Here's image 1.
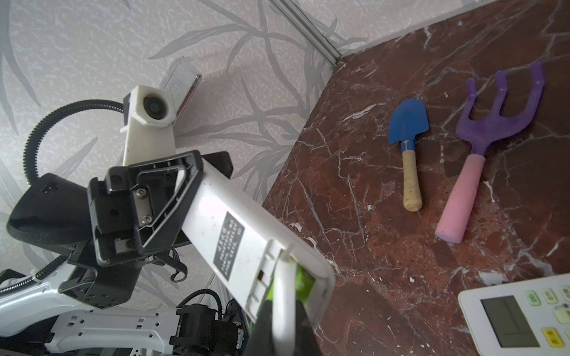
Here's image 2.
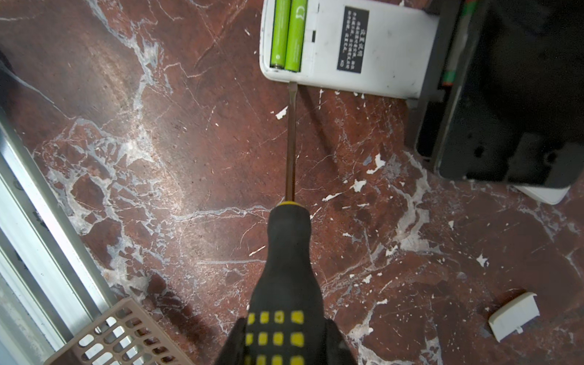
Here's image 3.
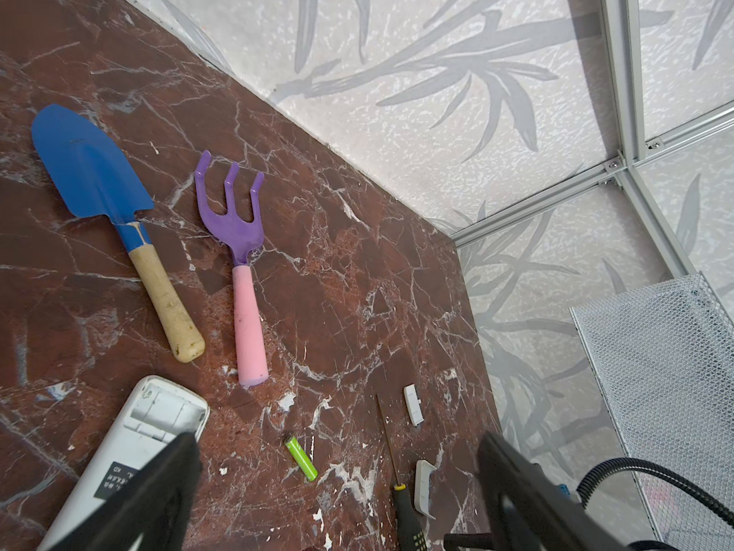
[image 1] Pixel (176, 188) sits 15 centimeters from the camera.
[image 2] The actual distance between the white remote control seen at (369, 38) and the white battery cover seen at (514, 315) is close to 28 centimeters.
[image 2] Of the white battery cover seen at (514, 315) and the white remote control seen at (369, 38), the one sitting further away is the white battery cover.
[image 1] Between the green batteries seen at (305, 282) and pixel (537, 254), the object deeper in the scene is pixel (537, 254).
